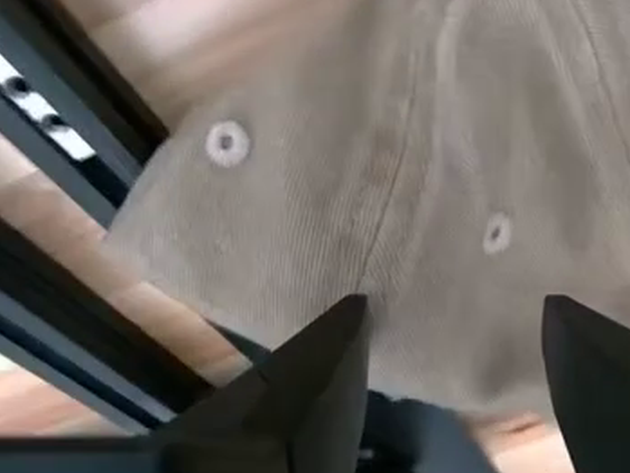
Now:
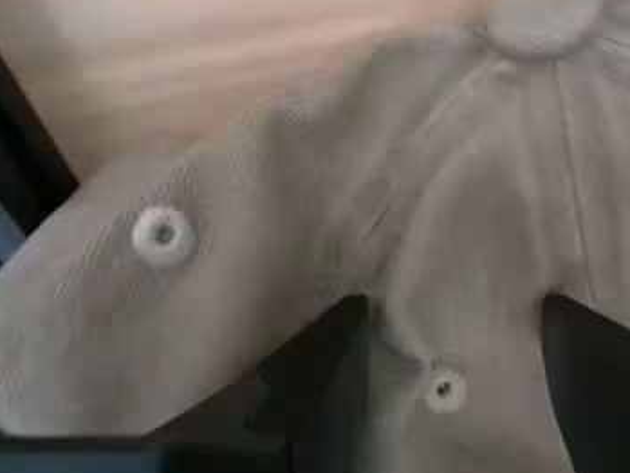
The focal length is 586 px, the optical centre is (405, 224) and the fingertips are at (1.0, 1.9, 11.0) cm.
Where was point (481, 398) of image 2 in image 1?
[523, 234]
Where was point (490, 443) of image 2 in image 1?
[533, 276]
